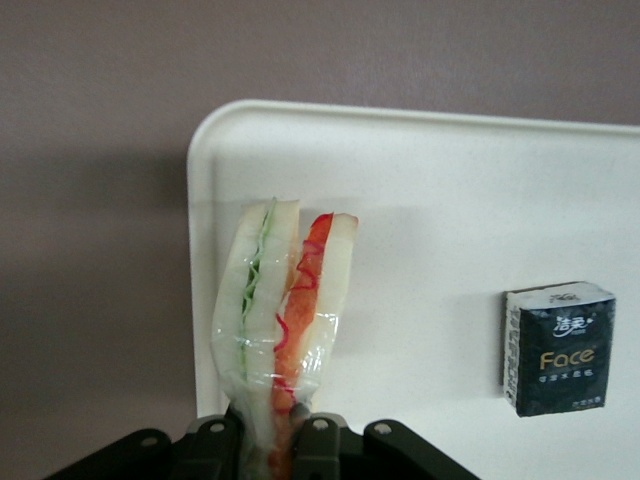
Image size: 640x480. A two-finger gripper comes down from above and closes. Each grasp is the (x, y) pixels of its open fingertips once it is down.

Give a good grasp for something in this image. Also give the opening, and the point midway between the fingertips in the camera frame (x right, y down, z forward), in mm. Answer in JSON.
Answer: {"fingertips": [[477, 358], [617, 340]], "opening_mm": 87, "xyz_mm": [138, 64, 236]}

